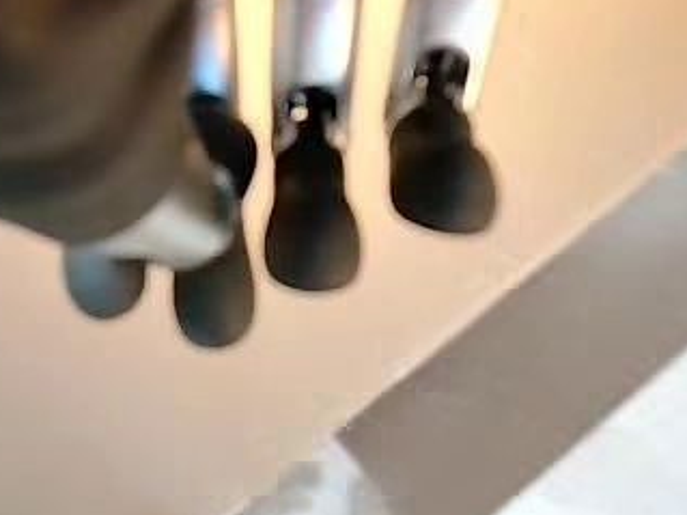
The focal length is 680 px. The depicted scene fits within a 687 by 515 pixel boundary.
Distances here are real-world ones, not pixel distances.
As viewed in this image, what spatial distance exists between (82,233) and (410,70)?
67 millimetres

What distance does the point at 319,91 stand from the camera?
11.9 cm

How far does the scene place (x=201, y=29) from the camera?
11.3 cm

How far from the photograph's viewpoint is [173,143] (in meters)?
0.07

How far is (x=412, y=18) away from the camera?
10.9 cm

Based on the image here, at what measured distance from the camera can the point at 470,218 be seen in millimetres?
108

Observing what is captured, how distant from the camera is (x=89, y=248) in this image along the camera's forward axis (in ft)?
0.26

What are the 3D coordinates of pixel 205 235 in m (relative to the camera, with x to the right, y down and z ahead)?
(-0.017, -0.003, 0.085)

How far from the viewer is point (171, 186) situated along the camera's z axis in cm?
7.2

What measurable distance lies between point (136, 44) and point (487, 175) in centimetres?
6.5

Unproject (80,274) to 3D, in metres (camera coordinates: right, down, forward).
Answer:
(-0.041, 0.003, 0.100)

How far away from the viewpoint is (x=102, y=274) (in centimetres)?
10.0

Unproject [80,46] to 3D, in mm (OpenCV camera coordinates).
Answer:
(-20, -16, 50)

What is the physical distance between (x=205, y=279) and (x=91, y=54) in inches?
2.03

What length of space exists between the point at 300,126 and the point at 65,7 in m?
0.07

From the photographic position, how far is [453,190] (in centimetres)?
10.5
